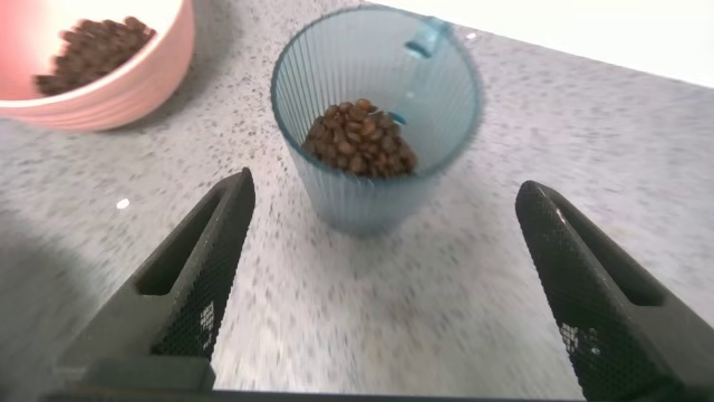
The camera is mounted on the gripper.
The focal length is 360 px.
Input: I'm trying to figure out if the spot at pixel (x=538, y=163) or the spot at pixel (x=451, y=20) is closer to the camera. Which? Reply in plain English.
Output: The spot at pixel (x=538, y=163), by the look of it.
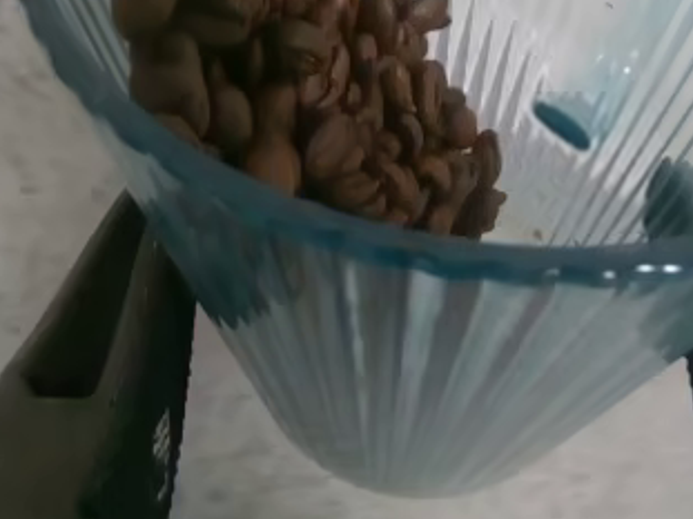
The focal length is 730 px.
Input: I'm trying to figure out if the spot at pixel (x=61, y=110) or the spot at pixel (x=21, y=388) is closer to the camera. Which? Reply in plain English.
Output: The spot at pixel (x=21, y=388), by the look of it.
